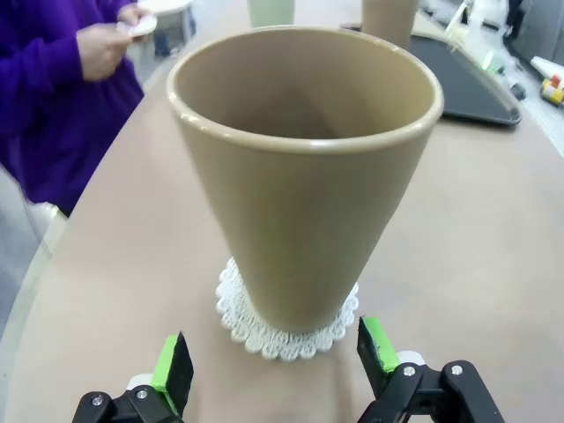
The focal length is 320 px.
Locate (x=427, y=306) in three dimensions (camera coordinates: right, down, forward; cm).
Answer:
(10.4, 6.0, 19.7)

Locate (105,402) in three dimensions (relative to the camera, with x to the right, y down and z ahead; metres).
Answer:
(-0.055, 0.059, 0.081)

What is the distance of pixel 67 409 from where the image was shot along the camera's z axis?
149 millimetres

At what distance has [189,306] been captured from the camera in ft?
0.65

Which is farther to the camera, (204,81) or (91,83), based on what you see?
(91,83)

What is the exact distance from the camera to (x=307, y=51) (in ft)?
0.40

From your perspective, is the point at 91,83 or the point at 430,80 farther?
the point at 91,83

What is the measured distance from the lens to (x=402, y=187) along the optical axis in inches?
3.68

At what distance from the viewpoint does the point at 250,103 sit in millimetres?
132

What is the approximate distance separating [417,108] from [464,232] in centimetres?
17.8

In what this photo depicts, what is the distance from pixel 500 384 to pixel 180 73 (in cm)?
25.2

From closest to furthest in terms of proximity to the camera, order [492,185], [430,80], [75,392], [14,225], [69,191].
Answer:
[430,80] → [75,392] → [492,185] → [69,191] → [14,225]

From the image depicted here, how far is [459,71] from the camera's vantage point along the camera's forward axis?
0.43 metres

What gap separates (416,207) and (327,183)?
20.4 cm

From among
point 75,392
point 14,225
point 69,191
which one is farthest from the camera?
point 14,225

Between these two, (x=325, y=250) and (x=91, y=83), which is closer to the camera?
(x=325, y=250)

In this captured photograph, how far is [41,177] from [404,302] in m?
0.58

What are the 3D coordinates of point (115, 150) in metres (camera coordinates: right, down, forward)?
(-0.167, -0.071, 0.300)

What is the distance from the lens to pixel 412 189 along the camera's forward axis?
26.3 cm

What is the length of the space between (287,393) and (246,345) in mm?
39

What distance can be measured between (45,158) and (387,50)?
1.813 ft

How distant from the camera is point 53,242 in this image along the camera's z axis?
125.7 cm

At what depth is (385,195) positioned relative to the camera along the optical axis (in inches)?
3.47
